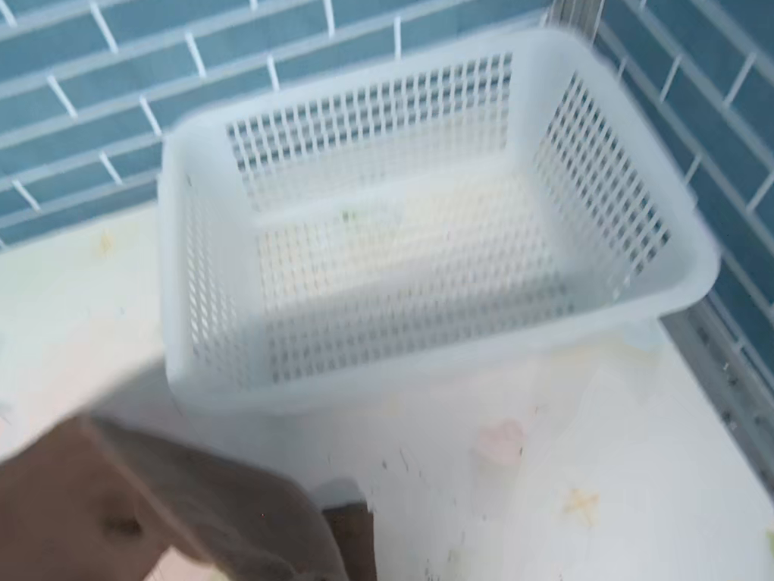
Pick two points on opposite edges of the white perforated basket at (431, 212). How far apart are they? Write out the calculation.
Actual span: about 35.7 cm
Opposite edges: (161, 278), (667, 154)
Apparent span = sqrt((667 - 161)^2 + (278 - 154)^2) = 521 px
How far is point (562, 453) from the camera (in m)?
0.377
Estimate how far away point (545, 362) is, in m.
0.411
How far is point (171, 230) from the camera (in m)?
0.381
